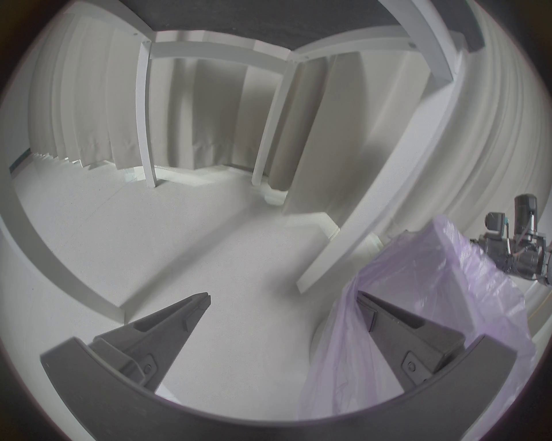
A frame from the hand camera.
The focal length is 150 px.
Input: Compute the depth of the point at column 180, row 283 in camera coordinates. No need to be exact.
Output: The camera is 22 cm from the point at column 180, row 283.
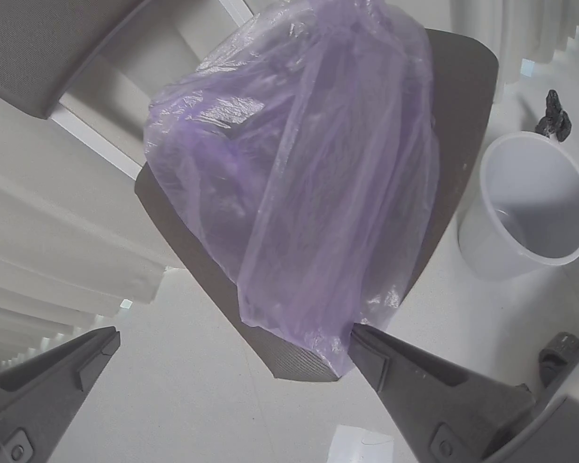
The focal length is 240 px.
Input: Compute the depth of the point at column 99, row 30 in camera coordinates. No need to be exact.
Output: The camera is 18 cm from the point at column 99, row 30.
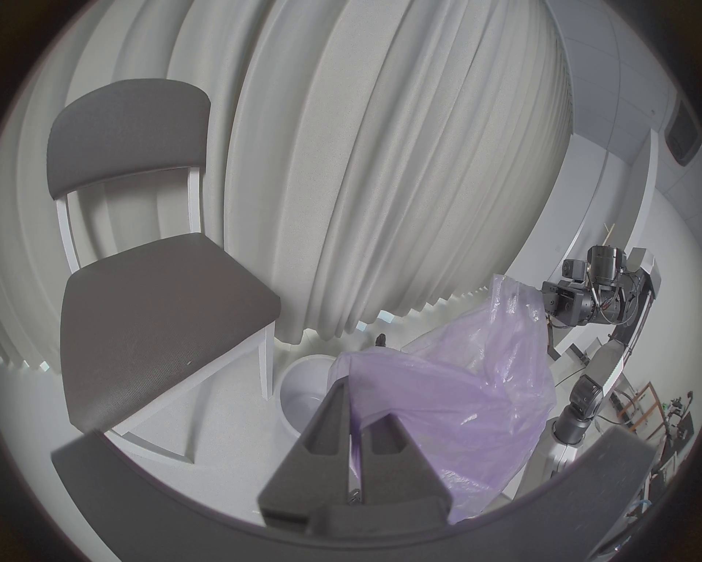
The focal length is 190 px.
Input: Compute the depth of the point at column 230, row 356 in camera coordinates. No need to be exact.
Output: The camera is 28 cm from the point at column 230, row 356.
